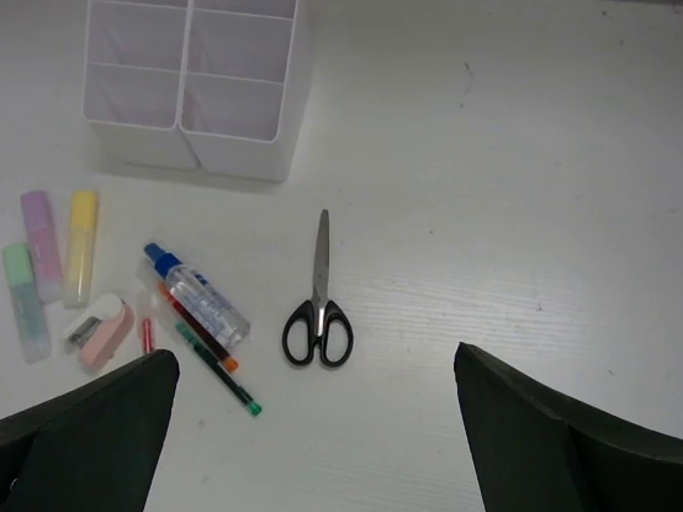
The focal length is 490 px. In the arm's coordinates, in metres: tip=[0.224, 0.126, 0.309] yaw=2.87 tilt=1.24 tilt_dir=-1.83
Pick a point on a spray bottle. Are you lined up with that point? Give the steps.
Spray bottle: pixel (197, 293)
Where the gripper would land if lowered straight down: (344, 440)
Error right in the image ≈ -0.130 m
Error up in the image ≈ 0.128 m
Image right, in the arm's axes = (cos(yaw), sin(yaw)) = (cos(2.87), sin(2.87)) = (-0.963, 0.268)
Image up, in the arm's axes = (-sin(yaw), cos(yaw)) = (-0.268, -0.963)
Move = error right * image right + error up * image up = -0.130 * (-0.963, 0.268) + 0.128 * (-0.268, -0.963) = (0.091, -0.158) m
Target = tip + move = (0.224, 0.126) + (0.091, -0.158) = (0.315, -0.032) m
Length of the move = sqrt(0.091^2 + (-0.158)^2) = 0.182 m
Lined up (within 0.02 m)? 0.182 >= 0.02, so no
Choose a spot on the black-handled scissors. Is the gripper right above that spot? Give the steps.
Black-handled scissors: pixel (318, 318)
Where the gripper would land if lowered straight down: (344, 440)
Error right in the image ≈ -0.022 m
Error up in the image ≈ 0.107 m
Image right, in the arm's axes = (cos(yaw), sin(yaw)) = (cos(2.87), sin(2.87)) = (-0.963, 0.268)
Image up, in the arm's axes = (-sin(yaw), cos(yaw)) = (-0.268, -0.963)
Move = error right * image right + error up * image up = -0.022 * (-0.963, 0.268) + 0.107 * (-0.268, -0.963) = (-0.007, -0.109) m
Target = tip + move = (0.224, 0.126) + (-0.007, -0.109) = (0.217, 0.017) m
Length of the move = sqrt((-0.007)^2 + (-0.109)^2) = 0.109 m
Lined up (within 0.02 m)? 0.109 >= 0.02, so no
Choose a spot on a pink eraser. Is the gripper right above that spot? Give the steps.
Pink eraser: pixel (101, 332)
Where the gripper would land if lowered straight down: (344, 440)
Error right in the image ≈ -0.214 m
Error up in the image ≈ 0.092 m
Image right, in the arm's axes = (cos(yaw), sin(yaw)) = (cos(2.87), sin(2.87)) = (-0.963, 0.268)
Image up, in the arm's axes = (-sin(yaw), cos(yaw)) = (-0.268, -0.963)
Move = error right * image right + error up * image up = -0.214 * (-0.963, 0.268) + 0.092 * (-0.268, -0.963) = (0.181, -0.146) m
Target = tip + move = (0.224, 0.126) + (0.181, -0.146) = (0.405, -0.020) m
Length of the move = sqrt(0.181^2 + (-0.146)^2) = 0.233 m
Lined up (within 0.02 m)? 0.233 >= 0.02, so no
